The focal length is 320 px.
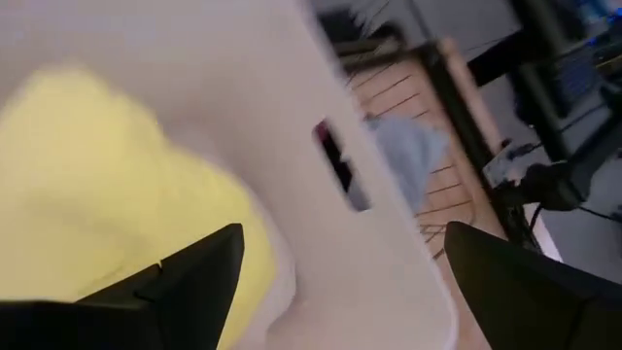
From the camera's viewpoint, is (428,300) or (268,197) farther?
(268,197)

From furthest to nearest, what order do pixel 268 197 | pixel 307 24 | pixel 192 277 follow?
pixel 268 197 → pixel 307 24 → pixel 192 277

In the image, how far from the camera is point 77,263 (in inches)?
7.27

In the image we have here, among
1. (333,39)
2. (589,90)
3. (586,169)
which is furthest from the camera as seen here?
(589,90)

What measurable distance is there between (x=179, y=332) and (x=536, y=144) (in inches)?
36.35

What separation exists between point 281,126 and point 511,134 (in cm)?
69.3

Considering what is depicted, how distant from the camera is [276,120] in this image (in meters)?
0.295

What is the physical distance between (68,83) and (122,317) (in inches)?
8.03

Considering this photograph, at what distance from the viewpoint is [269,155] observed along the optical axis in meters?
0.323

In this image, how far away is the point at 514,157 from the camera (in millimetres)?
703

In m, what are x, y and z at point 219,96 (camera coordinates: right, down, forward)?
(-0.093, -0.081, 0.311)

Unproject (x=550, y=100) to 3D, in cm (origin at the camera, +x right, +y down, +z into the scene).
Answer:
(60.7, -19.9, 79.7)

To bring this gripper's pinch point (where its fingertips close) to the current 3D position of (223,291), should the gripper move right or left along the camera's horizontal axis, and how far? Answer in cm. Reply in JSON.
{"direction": "left", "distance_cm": 3.6}

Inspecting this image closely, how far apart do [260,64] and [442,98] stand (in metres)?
0.474

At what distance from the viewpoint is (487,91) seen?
0.749m

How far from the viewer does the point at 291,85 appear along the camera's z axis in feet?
0.867

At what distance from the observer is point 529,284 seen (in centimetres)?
7.0

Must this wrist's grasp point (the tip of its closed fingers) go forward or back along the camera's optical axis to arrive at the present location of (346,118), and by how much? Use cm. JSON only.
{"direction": "forward", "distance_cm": 12.7}

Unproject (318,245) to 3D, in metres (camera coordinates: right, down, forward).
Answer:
(0.005, 0.069, 0.322)

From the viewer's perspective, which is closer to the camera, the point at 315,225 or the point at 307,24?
the point at 307,24

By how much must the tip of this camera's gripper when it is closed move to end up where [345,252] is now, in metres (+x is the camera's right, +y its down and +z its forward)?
(0.020, 0.051, 0.187)

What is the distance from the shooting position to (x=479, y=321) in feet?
0.291

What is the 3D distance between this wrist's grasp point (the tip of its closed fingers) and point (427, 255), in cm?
14.7

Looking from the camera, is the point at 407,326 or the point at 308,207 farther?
the point at 308,207

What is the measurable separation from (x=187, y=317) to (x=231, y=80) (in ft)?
0.852

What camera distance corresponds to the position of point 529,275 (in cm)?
7.0

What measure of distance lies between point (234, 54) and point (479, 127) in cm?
58.6
